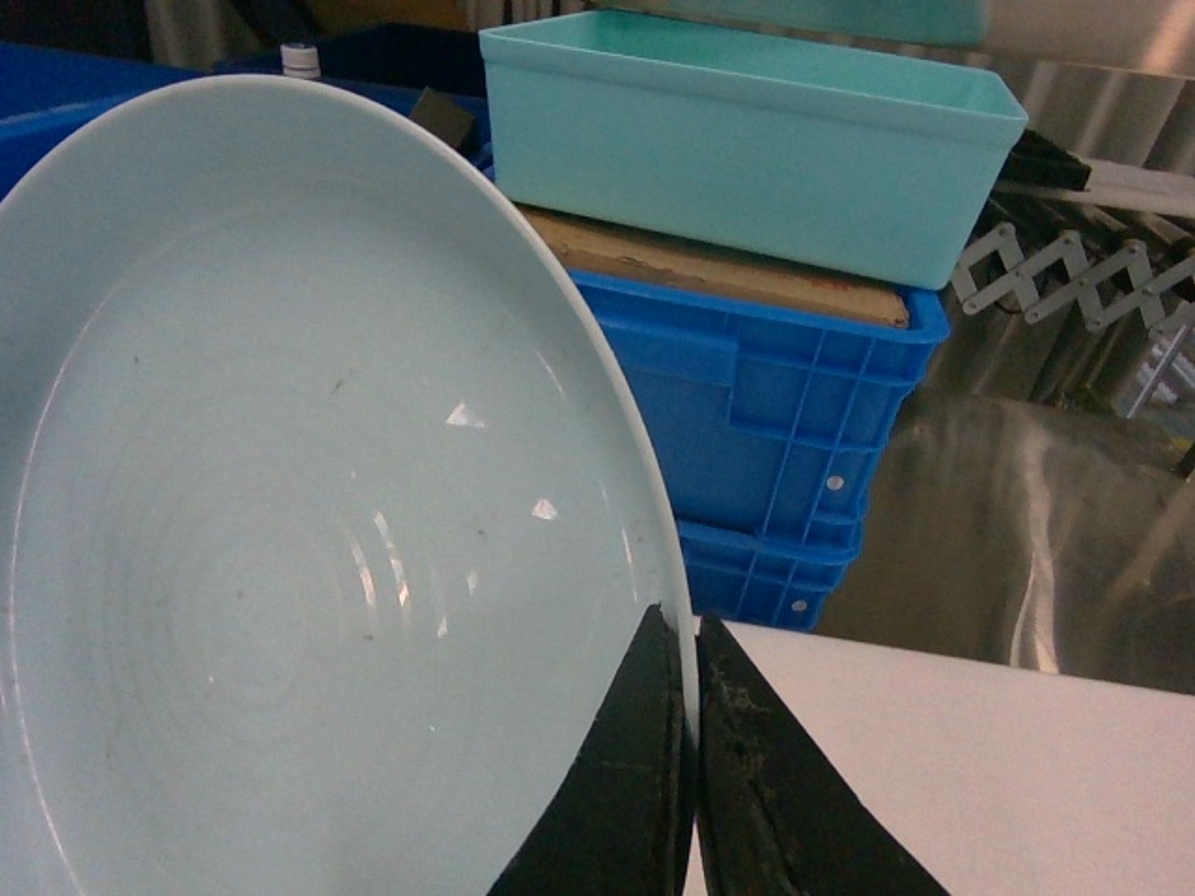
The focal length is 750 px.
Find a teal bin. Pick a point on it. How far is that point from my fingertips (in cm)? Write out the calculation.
Where the fingertips would meet: pixel (674, 632), depth ≈ 10.1 cm
Teal bin: pixel (815, 154), depth ≈ 42.7 cm
Forward = object depth − fingertip depth = 42.7 − 10.1 = 32.6 cm
Right of the fingertips ≈ 11.0 cm
Down from the fingertips ≈ -20.2 cm
Distance = √(forward² + right² + down²) = √(32.6² + 11.0² + (-20.2)²) = 39.9 cm
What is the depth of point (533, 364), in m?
0.11
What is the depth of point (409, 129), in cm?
9.7
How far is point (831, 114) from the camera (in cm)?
41.2
